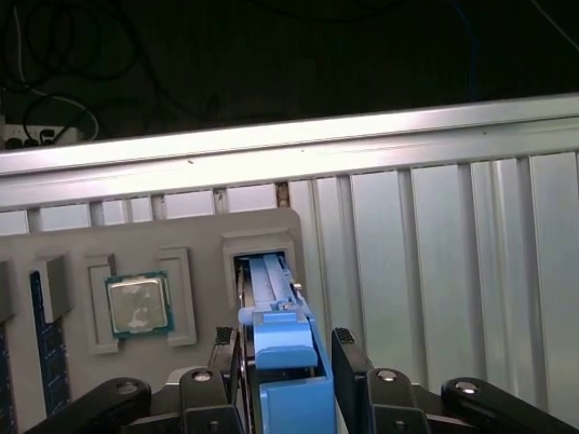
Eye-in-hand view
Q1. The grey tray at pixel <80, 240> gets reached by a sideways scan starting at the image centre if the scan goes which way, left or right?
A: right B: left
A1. B

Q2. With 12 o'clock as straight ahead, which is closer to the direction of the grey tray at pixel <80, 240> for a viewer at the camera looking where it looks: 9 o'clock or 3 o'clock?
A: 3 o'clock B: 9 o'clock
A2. B

